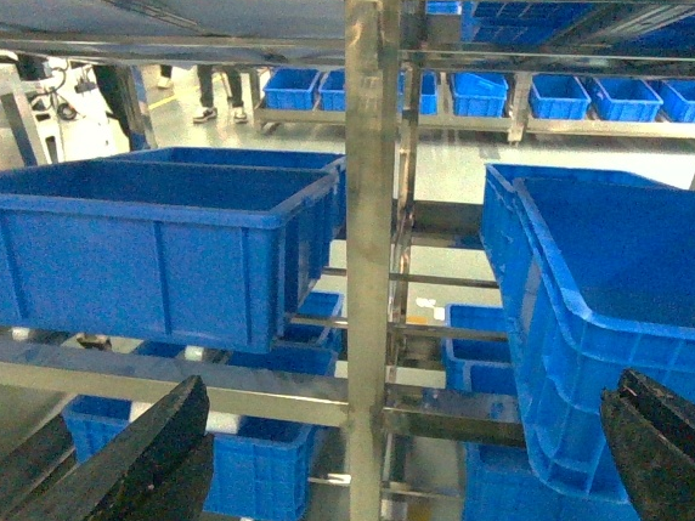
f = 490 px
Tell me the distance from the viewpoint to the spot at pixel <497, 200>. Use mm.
It's roughly 814 mm from the lens.
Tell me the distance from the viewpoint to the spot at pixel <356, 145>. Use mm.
It's roughly 383 mm from the lens.
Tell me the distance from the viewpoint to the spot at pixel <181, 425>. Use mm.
It's roughly 90 mm from the lens.
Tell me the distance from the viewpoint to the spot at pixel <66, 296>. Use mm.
It's roughly 608 mm from the lens.
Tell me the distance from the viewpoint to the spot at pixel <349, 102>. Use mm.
It's roughly 370 mm from the lens.
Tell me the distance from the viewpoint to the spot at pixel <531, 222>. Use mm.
It's roughly 527 mm from the lens.
